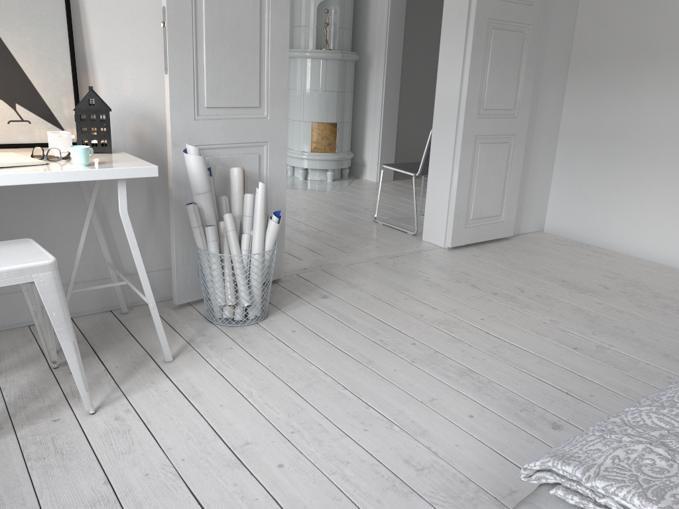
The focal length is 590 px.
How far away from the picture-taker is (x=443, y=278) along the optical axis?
135 inches

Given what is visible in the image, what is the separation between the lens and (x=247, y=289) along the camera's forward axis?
104 inches

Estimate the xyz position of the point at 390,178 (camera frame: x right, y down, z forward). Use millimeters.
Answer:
(566, -824, 6561)

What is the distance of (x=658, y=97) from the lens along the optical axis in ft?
12.7

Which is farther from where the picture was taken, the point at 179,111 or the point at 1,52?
the point at 179,111

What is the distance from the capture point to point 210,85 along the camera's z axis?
265 centimetres

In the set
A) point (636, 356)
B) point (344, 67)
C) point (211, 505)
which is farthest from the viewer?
point (344, 67)

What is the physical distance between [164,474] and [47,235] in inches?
52.9

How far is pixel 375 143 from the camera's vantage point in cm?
639

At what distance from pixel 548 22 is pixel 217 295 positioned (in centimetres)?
305

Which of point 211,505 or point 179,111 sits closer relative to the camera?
point 211,505

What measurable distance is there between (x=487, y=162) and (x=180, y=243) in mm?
2222

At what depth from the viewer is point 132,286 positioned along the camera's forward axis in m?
2.37

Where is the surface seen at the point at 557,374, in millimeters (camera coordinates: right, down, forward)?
(876, 491, 2359)

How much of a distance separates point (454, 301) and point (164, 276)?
1483 mm

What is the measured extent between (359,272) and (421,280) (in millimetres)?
365

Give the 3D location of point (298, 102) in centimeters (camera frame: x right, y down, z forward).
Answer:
(-43, -156, 613)

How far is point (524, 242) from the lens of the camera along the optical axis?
4.30 m

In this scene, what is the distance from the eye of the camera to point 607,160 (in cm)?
421

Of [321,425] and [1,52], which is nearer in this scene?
[321,425]

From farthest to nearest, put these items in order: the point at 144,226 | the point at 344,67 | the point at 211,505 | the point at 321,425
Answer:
the point at 344,67 → the point at 144,226 → the point at 321,425 → the point at 211,505

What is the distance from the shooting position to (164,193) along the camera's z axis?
9.13 ft

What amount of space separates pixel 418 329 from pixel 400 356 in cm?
31
